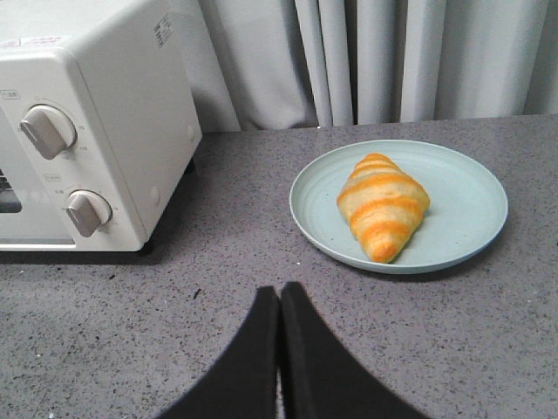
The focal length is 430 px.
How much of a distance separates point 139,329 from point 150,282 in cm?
5.1

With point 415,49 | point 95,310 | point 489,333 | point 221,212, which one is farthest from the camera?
point 415,49

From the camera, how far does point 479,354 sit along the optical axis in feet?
0.99

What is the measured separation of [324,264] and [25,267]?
29.6 centimetres

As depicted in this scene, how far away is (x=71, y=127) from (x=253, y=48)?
0.31m

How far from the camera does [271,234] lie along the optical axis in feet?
1.40

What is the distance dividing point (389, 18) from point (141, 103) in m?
0.32

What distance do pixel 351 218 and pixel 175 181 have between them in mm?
192

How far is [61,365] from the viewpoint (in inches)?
13.06

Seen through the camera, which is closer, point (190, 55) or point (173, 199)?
point (173, 199)

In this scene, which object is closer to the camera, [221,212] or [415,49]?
[221,212]

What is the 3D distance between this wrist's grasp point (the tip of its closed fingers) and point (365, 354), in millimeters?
218

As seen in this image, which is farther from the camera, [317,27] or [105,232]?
[317,27]

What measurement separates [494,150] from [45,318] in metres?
0.49

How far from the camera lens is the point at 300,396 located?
0.07 m

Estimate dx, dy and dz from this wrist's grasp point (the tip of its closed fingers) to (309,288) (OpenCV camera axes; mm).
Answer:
(23, 43, 248)

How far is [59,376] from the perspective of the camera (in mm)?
324

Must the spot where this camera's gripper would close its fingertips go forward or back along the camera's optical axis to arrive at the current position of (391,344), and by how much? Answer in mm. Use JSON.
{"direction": "forward", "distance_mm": 197}

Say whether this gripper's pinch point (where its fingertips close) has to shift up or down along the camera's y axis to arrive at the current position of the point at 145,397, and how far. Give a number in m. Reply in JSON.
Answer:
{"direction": "down", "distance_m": 0.107}

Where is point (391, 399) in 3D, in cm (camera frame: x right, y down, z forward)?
(1.6, 3.0, 6.4)

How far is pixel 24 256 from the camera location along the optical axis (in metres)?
0.44

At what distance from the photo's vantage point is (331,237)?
1.333 ft

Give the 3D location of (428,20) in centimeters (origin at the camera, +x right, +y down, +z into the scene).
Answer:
(17.2, -21.2, 50.8)

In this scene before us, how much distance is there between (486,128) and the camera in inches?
21.26

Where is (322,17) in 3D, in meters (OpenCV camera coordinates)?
(0.048, -0.219, 0.515)

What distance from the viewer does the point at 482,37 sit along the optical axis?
526 millimetres

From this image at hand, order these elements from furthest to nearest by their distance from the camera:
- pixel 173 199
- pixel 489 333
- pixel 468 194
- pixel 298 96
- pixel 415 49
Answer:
pixel 298 96 → pixel 415 49 → pixel 173 199 → pixel 468 194 → pixel 489 333
